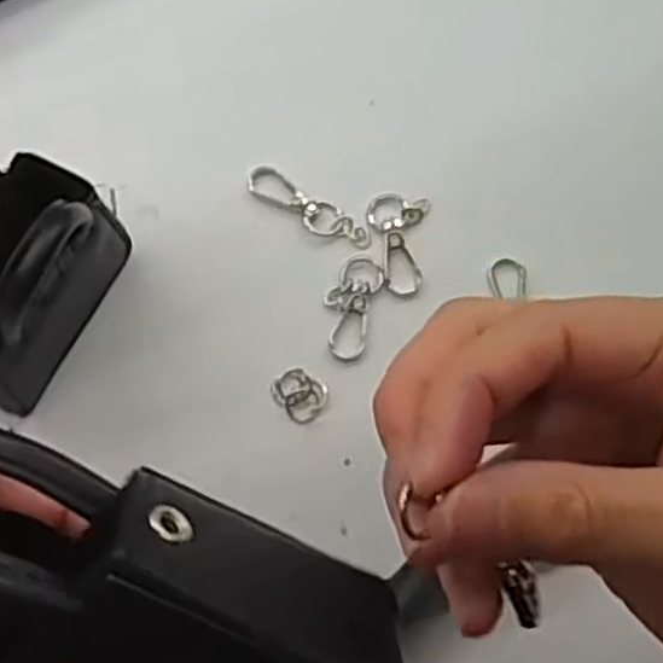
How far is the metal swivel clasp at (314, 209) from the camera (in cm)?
33.8
